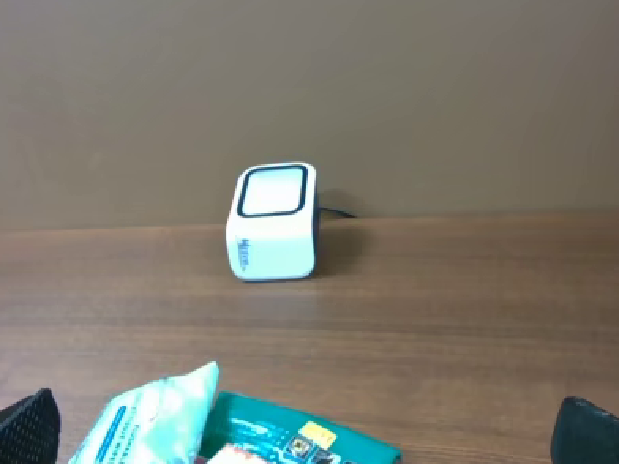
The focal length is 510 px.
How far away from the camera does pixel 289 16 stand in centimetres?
55.6

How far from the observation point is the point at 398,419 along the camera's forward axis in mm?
338

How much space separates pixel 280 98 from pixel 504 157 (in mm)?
264

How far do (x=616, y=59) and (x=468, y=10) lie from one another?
0.509 feet

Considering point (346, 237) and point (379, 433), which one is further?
point (346, 237)

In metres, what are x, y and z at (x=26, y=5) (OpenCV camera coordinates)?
(-0.342, -0.273, 0.611)

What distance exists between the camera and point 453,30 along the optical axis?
0.529 m

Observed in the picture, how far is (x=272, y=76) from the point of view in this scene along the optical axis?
0.589 metres

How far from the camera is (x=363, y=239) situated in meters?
0.587

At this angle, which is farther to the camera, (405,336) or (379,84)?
(379,84)

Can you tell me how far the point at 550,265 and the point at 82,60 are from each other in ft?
1.907

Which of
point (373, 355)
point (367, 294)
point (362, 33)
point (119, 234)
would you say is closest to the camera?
point (373, 355)

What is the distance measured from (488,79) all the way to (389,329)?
0.295 m

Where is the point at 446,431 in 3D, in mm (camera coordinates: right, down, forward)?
(86, 126, 323)

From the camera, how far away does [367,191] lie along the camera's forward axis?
628 mm

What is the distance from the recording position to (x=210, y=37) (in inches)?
22.95

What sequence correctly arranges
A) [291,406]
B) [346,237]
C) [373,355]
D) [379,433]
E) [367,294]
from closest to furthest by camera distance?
[379,433] < [291,406] < [373,355] < [367,294] < [346,237]

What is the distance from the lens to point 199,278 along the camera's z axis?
55.7 cm

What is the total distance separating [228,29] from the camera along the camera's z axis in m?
0.575

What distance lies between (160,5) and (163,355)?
0.393 metres

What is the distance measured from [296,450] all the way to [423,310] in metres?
0.191

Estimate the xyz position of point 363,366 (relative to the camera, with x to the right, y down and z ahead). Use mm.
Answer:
(42, 103, 390)

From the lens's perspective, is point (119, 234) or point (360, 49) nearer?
point (360, 49)
